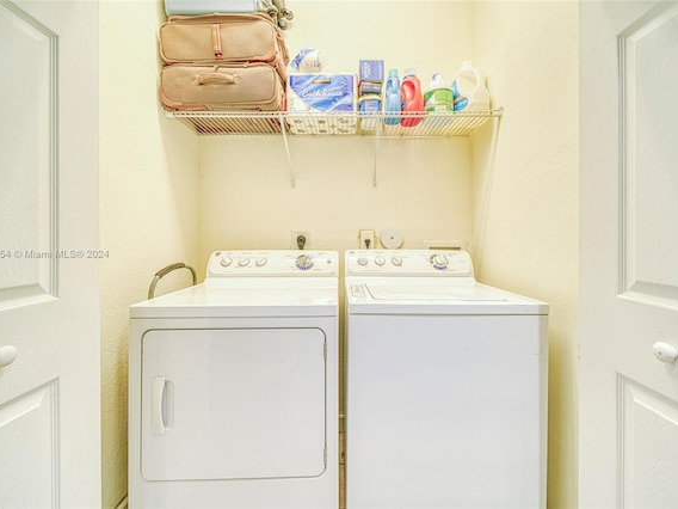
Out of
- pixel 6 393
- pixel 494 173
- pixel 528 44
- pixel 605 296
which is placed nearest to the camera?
pixel 6 393

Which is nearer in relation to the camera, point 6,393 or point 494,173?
point 6,393

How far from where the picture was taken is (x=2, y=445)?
56cm

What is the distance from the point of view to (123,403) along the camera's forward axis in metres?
1.15

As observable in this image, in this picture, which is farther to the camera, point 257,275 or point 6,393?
point 257,275

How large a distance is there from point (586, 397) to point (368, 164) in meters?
1.40

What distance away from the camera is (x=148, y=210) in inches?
51.8

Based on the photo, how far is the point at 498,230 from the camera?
1487mm

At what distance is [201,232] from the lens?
5.97 ft

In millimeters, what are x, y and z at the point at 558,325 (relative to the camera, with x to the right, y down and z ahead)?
(723, 235, 1071)

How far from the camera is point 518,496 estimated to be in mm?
997

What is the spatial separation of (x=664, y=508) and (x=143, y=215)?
1674mm

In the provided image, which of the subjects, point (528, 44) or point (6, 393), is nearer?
point (6, 393)

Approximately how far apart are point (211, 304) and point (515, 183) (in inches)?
48.9

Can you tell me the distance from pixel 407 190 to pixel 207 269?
1168mm

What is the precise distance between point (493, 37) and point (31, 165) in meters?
1.78

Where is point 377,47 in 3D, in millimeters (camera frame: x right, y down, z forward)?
(213, -1144, 1788)

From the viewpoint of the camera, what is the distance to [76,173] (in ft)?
2.28

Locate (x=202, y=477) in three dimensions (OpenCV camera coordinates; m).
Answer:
(-0.41, 0.67, 0.97)

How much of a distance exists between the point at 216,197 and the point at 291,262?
62 cm

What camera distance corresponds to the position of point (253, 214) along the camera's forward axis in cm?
181

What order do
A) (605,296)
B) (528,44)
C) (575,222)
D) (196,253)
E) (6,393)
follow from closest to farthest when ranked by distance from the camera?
(6,393) < (605,296) < (575,222) < (528,44) < (196,253)

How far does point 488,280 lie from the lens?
1.59m
